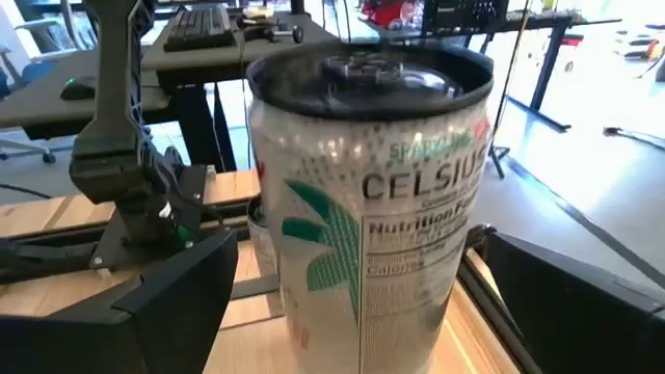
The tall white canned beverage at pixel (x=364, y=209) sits 1.8 in from the gripper's fingertips.
